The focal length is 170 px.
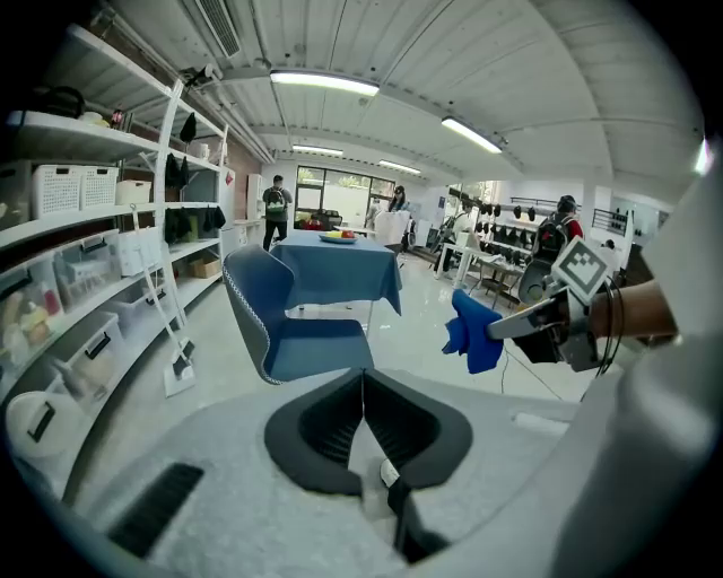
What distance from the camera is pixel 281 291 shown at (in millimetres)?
702

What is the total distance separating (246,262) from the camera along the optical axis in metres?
0.462

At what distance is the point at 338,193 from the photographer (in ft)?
15.524

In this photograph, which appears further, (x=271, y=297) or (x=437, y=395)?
(x=271, y=297)

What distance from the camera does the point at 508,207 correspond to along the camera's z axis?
8.725ft

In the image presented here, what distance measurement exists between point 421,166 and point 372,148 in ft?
5.133

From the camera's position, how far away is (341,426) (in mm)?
80

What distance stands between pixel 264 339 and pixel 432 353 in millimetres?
1244

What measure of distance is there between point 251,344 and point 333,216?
3.870 m

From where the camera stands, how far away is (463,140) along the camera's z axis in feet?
7.751

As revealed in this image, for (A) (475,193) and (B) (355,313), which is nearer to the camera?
(B) (355,313)

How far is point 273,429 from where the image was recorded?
0.046m

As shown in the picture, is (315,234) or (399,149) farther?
(399,149)

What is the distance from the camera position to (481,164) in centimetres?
304.5

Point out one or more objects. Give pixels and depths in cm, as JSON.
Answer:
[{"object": "cloth", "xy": [476, 333], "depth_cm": 21.6}]

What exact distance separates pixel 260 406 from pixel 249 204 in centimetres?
470.4

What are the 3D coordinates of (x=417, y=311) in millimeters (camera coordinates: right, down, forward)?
(640, 279, 1863)

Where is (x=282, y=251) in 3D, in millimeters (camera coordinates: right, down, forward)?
(-354, -161, 727)
